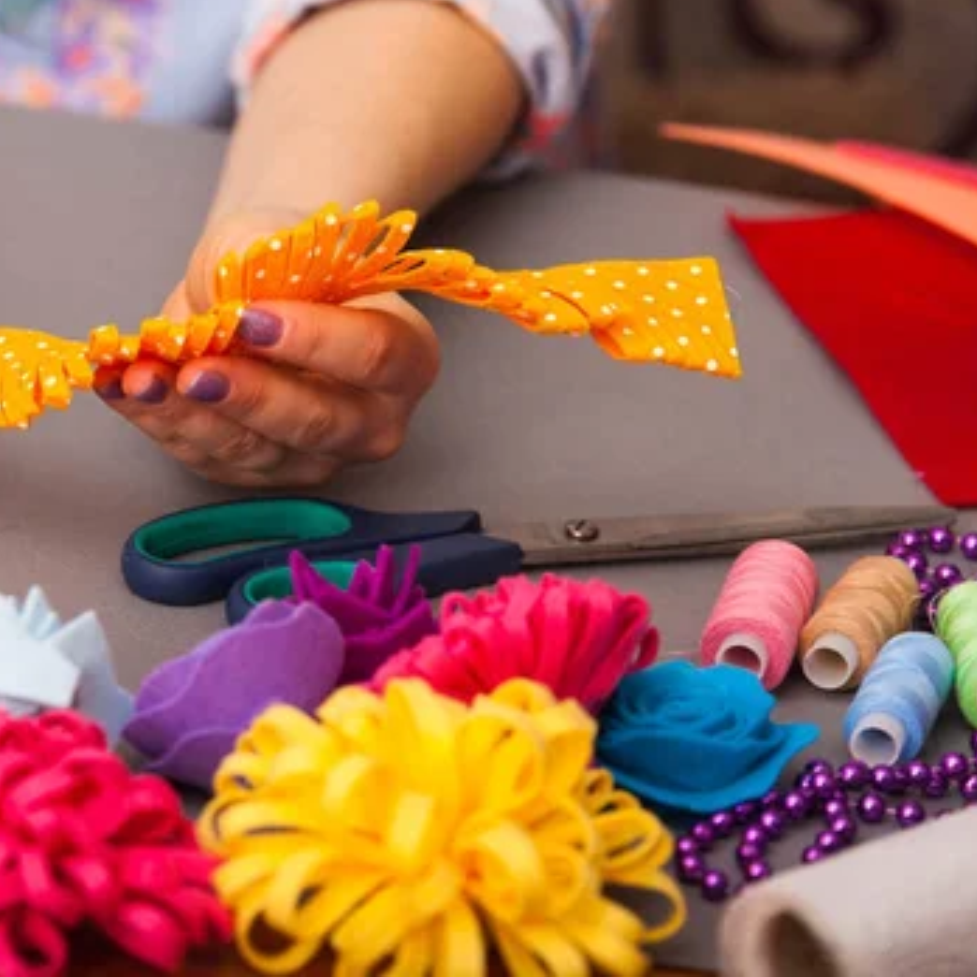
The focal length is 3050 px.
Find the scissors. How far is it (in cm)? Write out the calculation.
Location: (447, 543)
Opposite edges: (122, 560), (953, 520)
Apparent size = sqrt((953 - 122)^2 + (560 - 520)^2) = 832 px
Physical size ≈ 21.5 cm
Depth = focal length * physical size / apparent size = 3050 * 21.5 / 832 = 78.8 cm
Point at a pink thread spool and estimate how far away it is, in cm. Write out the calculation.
Location: (762, 610)
Opposite edges: (739, 666), (787, 543)
Apparent size = sqrt((787 - 739)^2 + (666 - 543)^2) = 132 px
Physical size ≈ 3.3 cm
Depth = focal length * physical size / apparent size = 3050 * 3.3 / 132 = 76.2 cm
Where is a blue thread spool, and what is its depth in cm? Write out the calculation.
Location: (899, 700)
Opposite edges: (866, 762), (933, 635)
Apparent size = sqrt((933 - 866)^2 + (762 - 635)^2) = 144 px
Physical size ≈ 3.5 cm
Depth = focal length * physical size / apparent size = 3050 * 3.5 / 144 = 74.1 cm
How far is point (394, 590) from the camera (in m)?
0.737
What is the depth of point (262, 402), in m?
0.786
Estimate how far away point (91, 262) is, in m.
0.923
